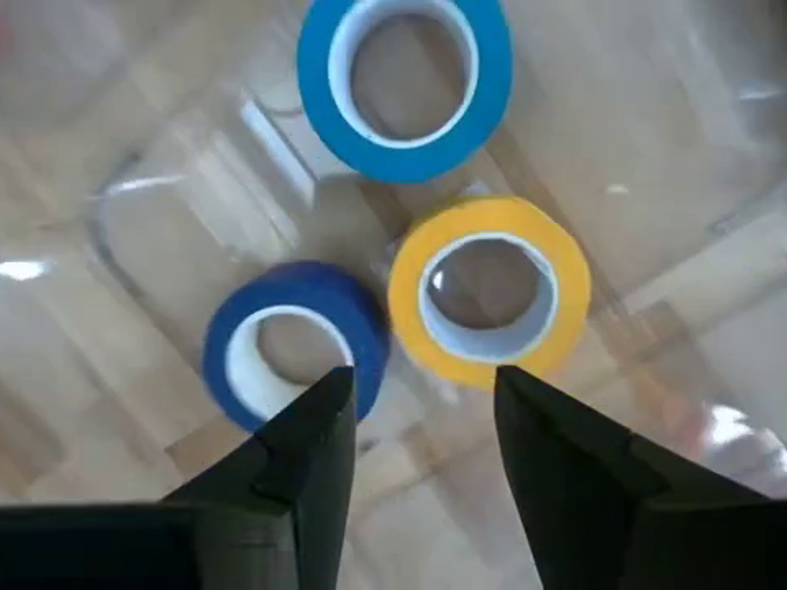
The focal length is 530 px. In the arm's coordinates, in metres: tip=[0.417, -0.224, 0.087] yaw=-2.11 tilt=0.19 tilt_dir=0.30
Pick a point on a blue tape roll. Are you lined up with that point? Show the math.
Blue tape roll: at (395, 161)
Spot straight below the gripper: (444, 290)
Gap right in the picture ≈ -0.016 m
Gap up in the picture ≈ 0.045 m
Picture right, in the arm's axes = (cos(yaw), sin(yaw)) = (cos(-2.11), sin(-2.11)) = (-0.513, -0.858)
Picture up, in the arm's axes = (-sin(yaw), cos(yaw)) = (0.858, -0.513)
Move = gap right × picture right + gap up × picture up = -0.016 × (-0.513, -0.858) + 0.045 × (0.858, -0.513) = (0.047, -0.009) m
Goal = tip + move = (0.417, -0.224) + (0.047, -0.009) = (0.464, -0.233) m
Length of the move = √(0.047² + (-0.009)²) = 0.048 m
Lined up (within 0.02 m)? 0.048 ≥ 0.02, so no
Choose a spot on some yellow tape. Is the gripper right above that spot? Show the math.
Yellow tape: at (458, 351)
Spot straight below the gripper: (444, 290)
Gap right in the picture ≈ 0.006 m
Gap up in the picture ≈ -0.014 m
Picture right, in the arm's axes = (cos(yaw), sin(yaw)) = (cos(-2.11), sin(-2.11)) = (-0.513, -0.858)
Picture up, in the arm's axes = (-sin(yaw), cos(yaw)) = (0.858, -0.513)
Move = gap right × picture right + gap up × picture up = 0.006 × (-0.513, -0.858) + (-0.014) × (0.858, -0.513) = (-0.015, 0.002) m
Goal = tip + move = (0.417, -0.224) + (-0.015, 0.002) = (0.402, -0.222) m
Length of the move = √((-0.015)² + 0.002²) = 0.015 m
Lined up (within 0.02 m)? 0.015 < 0.02, so yes
